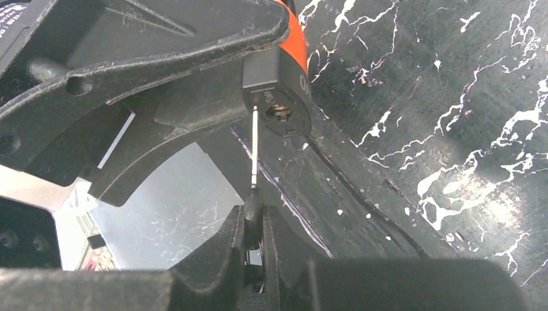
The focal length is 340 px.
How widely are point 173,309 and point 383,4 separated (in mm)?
320

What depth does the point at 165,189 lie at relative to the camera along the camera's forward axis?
53.4cm

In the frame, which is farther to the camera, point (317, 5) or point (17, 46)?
point (317, 5)

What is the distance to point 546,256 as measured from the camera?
24.9 centimetres

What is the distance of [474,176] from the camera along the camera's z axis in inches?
10.67

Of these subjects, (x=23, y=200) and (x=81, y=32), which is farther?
(x=23, y=200)

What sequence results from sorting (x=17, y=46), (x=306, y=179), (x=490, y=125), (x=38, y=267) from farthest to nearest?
(x=306, y=179), (x=490, y=125), (x=38, y=267), (x=17, y=46)

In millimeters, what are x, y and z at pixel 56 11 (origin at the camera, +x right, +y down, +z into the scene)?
(-80, -53, 124)

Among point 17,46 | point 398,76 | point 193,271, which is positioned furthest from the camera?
point 398,76

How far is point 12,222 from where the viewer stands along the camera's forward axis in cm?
15.1

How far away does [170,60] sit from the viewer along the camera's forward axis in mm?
124

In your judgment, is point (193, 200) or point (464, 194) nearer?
point (464, 194)

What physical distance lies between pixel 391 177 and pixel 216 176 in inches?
9.07

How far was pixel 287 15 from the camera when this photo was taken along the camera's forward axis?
0.128 metres

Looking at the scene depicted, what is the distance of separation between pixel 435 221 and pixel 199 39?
9.92 inches

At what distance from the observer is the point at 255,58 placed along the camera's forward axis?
0.128 m

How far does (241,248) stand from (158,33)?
0.089 m

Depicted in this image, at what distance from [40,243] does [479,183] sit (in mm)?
295

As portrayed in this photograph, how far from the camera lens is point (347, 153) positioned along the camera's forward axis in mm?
338

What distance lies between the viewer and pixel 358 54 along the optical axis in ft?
1.041

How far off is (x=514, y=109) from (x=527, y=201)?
67mm

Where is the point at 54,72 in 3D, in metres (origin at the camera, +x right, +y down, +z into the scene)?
(-0.079, -0.030, 0.121)

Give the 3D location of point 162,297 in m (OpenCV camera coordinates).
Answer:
(-0.010, 0.013, 0.031)
